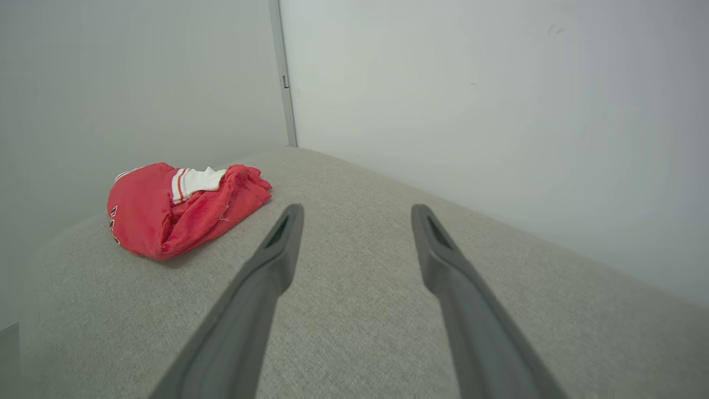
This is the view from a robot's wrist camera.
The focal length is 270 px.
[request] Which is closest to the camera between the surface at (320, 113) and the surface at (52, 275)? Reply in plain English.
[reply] Looks like the surface at (52, 275).
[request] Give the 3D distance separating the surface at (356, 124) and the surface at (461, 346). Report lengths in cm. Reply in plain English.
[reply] ~69.2 cm
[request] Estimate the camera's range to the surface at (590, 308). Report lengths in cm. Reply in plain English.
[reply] The surface at (590, 308) sits about 26.1 cm away.
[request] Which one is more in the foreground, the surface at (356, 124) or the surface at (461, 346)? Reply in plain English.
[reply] The closer one is the surface at (461, 346).
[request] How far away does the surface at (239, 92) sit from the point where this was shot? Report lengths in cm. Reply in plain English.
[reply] Depth: 73.2 cm.
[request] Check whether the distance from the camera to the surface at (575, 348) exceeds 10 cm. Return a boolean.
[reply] True
